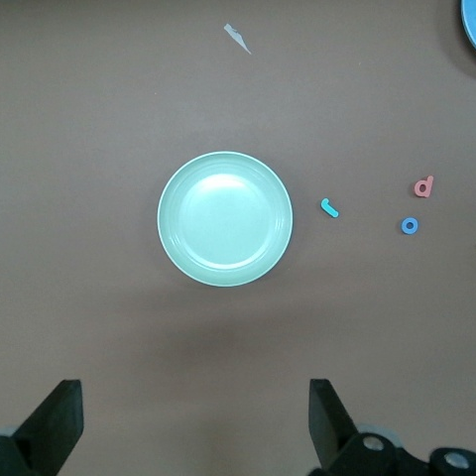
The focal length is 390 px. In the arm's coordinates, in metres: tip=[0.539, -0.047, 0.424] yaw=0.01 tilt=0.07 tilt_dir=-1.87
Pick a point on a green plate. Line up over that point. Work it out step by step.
Green plate: at (225, 219)
Going straight down, the gripper lands at: (220, 240)
Gap right in the image ≈ 0.008 m
Gap up in the image ≈ 0.031 m
Image right, in the arm's axes = (cos(yaw), sin(yaw)) = (cos(0.01), sin(0.01)) = (1.000, 0.010)
Image up, in the arm's axes = (-sin(yaw), cos(yaw)) = (-0.010, 1.000)
Move = gap right × image right + gap up × image up = 0.008 × (1.000, 0.010) + 0.031 × (-0.010, 1.000) = (0.008, 0.031) m
New position = tip + move = (0.539, -0.047) + (0.008, 0.031) = (0.547, -0.016) m
Length of the move = √(0.008² + 0.031²) = 0.032 m
Lined up already (within 0.02 m)? 0.032 ≥ 0.02, so no
